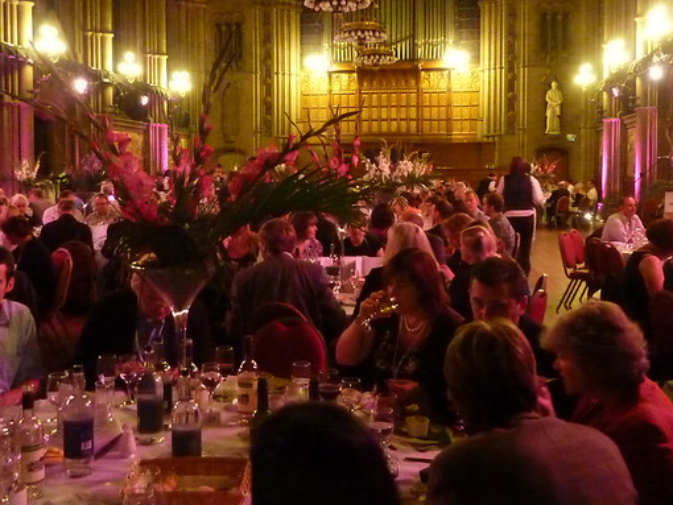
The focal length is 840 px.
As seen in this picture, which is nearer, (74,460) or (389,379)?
(74,460)

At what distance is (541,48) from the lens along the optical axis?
22974 mm

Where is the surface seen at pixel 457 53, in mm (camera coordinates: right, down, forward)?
(3470, -5736, 23997)

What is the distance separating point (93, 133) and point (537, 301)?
2.84 m

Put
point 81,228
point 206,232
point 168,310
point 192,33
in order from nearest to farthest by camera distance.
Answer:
1. point 206,232
2. point 168,310
3. point 81,228
4. point 192,33

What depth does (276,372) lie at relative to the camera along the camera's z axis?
384 cm

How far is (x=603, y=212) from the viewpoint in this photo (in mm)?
17964

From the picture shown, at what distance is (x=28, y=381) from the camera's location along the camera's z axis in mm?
3631

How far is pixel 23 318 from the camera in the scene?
375 cm

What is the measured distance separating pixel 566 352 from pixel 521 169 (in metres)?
8.69

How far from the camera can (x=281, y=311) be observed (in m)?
4.11

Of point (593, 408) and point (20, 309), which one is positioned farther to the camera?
point (20, 309)

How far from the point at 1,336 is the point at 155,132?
17903 millimetres

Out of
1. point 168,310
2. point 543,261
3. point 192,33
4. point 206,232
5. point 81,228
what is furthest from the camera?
point 192,33

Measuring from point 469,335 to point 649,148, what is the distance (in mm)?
14695

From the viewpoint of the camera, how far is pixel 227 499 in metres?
2.13

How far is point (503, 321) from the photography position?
223cm

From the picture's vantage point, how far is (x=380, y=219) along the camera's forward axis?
7506mm

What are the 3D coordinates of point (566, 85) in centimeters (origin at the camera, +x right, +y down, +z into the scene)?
(632, -461, 2301)

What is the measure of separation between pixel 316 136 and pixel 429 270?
2.51 ft

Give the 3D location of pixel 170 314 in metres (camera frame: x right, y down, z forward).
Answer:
(-0.71, 0.26, 3.60)

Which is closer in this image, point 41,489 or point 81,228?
point 41,489

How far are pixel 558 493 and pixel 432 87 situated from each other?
23198 mm
